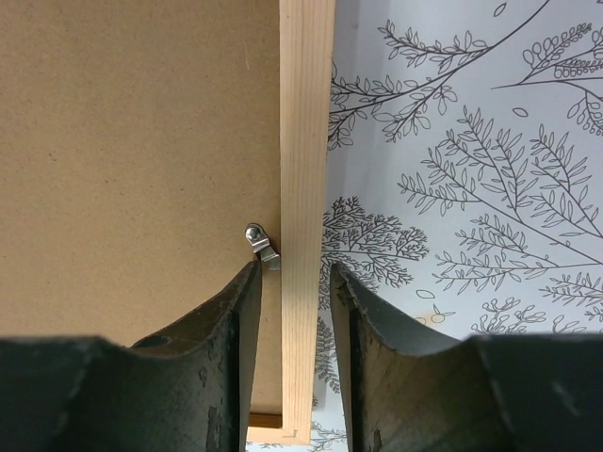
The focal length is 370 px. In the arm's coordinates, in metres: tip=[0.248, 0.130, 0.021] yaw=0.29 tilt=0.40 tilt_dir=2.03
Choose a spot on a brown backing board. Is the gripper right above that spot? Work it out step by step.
Brown backing board: at (138, 122)
Going straight down, the gripper lands at: (294, 270)
Gap right in the image ≈ -0.055 m
Gap up in the image ≈ 0.057 m
Image right, in the arm's axes = (cos(yaw), sin(yaw)) = (cos(0.29), sin(0.29)) = (0.958, 0.286)
Image up, in the arm's axes = (-sin(yaw), cos(yaw)) = (-0.286, 0.958)
Move = gap right · image right + gap up · image up = -0.055 · (0.958, 0.286) + 0.057 · (-0.286, 0.958) = (-0.069, 0.039) m
Target = tip + move = (0.248, 0.130) + (-0.069, 0.039) = (0.179, 0.169) m
Length of the move = √((-0.069)² + 0.039²) = 0.079 m
Lined up (within 0.02 m)? 0.079 ≥ 0.02, so no
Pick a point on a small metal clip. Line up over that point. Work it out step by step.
Small metal clip: at (256, 235)
Going straight down, the gripper lands at: (294, 270)
Gap right in the image ≈ -0.016 m
Gap up in the image ≈ 0.014 m
Image right, in the arm's axes = (cos(yaw), sin(yaw)) = (cos(0.29), sin(0.29)) = (0.958, 0.286)
Image up, in the arm's axes = (-sin(yaw), cos(yaw)) = (-0.286, 0.958)
Move = gap right · image right + gap up · image up = -0.016 · (0.958, 0.286) + 0.014 · (-0.286, 0.958) = (-0.019, 0.009) m
Target = tip + move = (0.248, 0.130) + (-0.019, 0.009) = (0.229, 0.139) m
Length of the move = √((-0.019)² + 0.009²) = 0.021 m
Lined up to begin with (within 0.02 m)? 0.021 ≥ 0.02, so no
